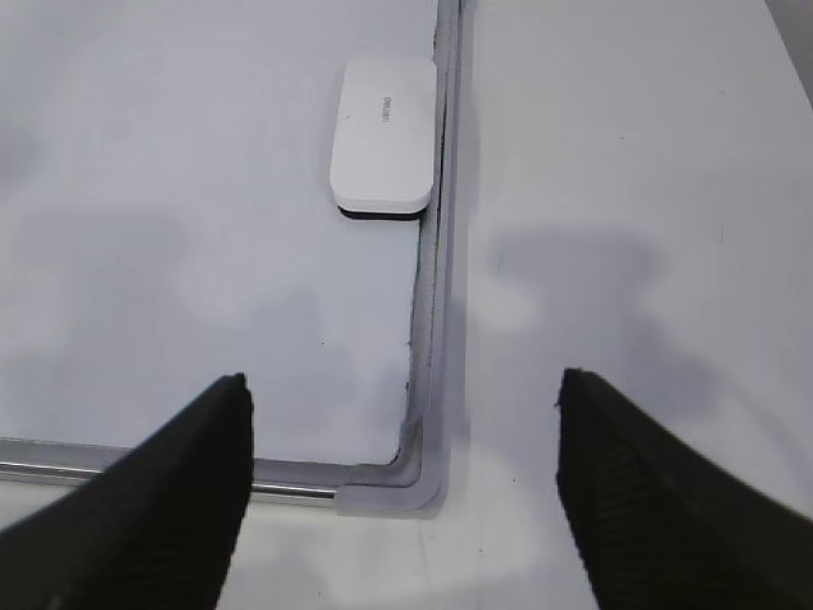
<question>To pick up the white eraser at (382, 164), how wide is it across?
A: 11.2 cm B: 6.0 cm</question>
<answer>B</answer>
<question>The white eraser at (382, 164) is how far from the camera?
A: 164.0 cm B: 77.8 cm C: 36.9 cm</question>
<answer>C</answer>
